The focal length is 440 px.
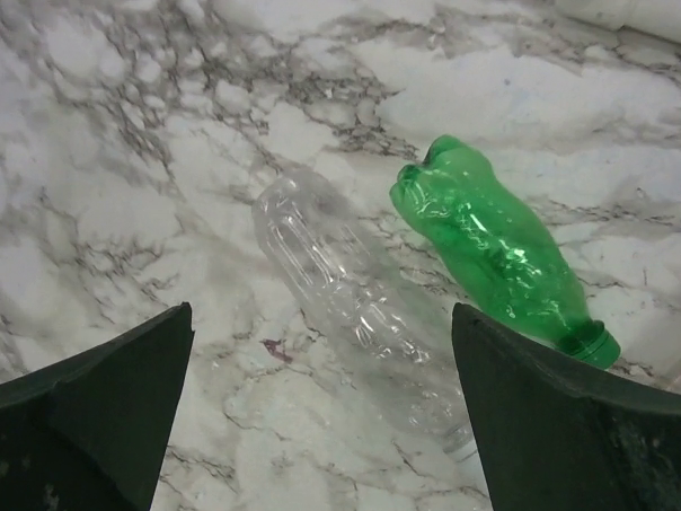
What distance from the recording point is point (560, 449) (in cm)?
7.5

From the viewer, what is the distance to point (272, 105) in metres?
0.355

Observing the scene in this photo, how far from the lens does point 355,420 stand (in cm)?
29.9

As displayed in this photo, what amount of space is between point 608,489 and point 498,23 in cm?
33.4

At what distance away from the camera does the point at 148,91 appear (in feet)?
1.275

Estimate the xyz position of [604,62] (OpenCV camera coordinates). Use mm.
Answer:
(178, -129, 296)

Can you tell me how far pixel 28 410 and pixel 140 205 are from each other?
1.079ft

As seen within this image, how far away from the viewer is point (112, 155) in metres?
0.388

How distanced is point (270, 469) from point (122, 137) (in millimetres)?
304

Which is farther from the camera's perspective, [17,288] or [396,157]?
[17,288]

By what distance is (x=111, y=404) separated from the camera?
3.82 inches

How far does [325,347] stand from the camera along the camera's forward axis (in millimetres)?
313

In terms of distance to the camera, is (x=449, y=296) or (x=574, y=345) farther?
(x=449, y=296)

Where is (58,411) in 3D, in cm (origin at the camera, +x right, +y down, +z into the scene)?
(-5.2, 2.8, 7.9)

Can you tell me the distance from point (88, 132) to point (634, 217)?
1.448ft

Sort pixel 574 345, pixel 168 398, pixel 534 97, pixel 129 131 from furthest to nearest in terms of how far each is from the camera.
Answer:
pixel 129 131, pixel 534 97, pixel 574 345, pixel 168 398

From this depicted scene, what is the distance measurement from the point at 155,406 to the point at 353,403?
0.201m

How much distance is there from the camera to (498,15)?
12.56 inches

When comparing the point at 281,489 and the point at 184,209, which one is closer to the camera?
the point at 281,489

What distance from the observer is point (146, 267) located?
36.0 centimetres

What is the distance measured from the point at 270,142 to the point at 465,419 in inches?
9.69

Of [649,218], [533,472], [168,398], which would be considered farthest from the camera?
[649,218]

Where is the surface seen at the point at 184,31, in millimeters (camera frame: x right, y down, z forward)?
(-139, -199, 390)
